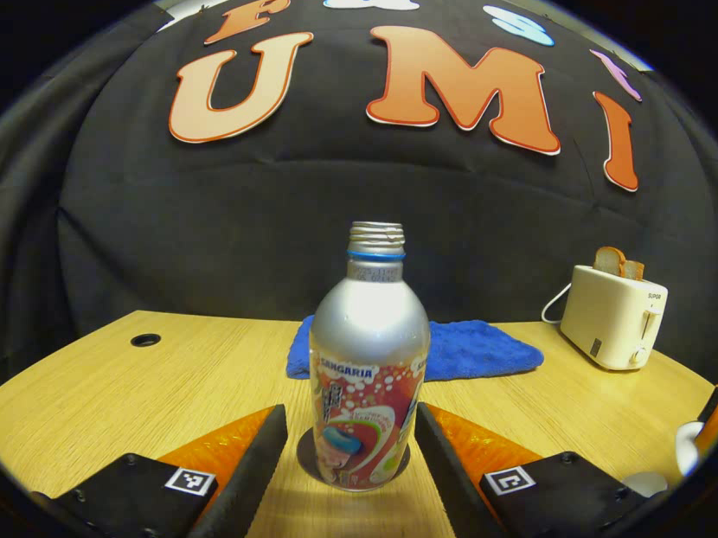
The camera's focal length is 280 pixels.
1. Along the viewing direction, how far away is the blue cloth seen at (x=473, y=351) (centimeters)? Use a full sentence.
From the viewpoint of this photo, the blue cloth seen at (x=473, y=351) is 32.1 cm away.
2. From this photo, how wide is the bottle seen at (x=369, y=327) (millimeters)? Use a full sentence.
Edge to edge, the bottle seen at (x=369, y=327) spans 51 mm.
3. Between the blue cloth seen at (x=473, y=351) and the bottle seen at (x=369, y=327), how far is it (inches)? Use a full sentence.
The straight-line distance between the bottle seen at (x=369, y=327) and the blue cloth seen at (x=473, y=351) is 10.8 in.
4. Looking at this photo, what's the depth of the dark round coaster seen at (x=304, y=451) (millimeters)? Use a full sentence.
In camera coordinates, the dark round coaster seen at (x=304, y=451) has a depth of 182 mm.
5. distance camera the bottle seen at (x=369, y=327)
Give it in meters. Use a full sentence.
The depth of the bottle seen at (x=369, y=327) is 0.106 m.
